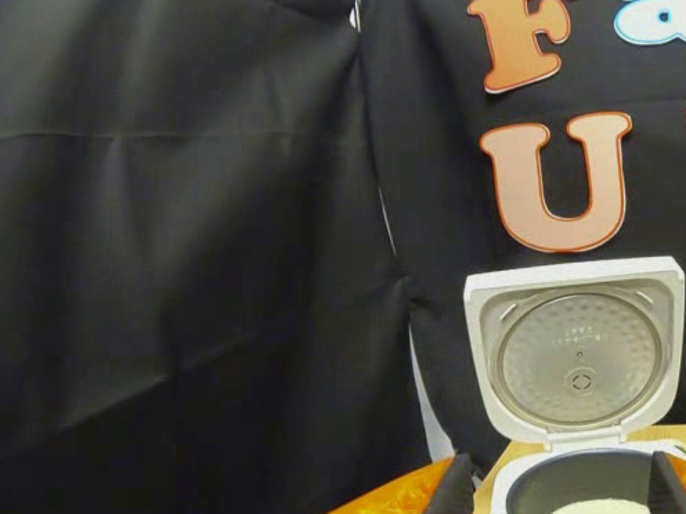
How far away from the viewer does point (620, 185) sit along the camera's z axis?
2.297ft

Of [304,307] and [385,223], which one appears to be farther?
[385,223]

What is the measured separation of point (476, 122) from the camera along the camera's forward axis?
92.4 centimetres

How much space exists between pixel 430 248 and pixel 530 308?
632mm

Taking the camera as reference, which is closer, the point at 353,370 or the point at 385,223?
the point at 353,370

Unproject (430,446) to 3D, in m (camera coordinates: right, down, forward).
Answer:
(0.202, 0.589, 1.107)

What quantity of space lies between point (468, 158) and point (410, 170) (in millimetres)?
149

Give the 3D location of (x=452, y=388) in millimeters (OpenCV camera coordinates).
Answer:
(268, 388, 1077)

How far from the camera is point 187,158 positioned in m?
0.690

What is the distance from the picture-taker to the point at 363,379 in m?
0.961

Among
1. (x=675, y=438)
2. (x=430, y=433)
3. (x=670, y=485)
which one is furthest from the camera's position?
(x=430, y=433)

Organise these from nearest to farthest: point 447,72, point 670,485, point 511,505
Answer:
1. point 670,485
2. point 511,505
3. point 447,72

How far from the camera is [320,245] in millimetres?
928

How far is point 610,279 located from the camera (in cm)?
37.2

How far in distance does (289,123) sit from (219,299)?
1.366 ft

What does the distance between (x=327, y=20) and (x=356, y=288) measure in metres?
0.767

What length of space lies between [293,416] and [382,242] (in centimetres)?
51.1

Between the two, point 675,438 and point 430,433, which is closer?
point 675,438

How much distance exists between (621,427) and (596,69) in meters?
0.757

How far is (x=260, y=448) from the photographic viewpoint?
720 millimetres

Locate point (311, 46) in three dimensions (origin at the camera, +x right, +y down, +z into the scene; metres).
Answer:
(-0.130, -0.553, 0.965)

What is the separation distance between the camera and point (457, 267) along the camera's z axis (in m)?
1.024

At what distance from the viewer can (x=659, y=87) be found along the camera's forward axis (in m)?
0.620
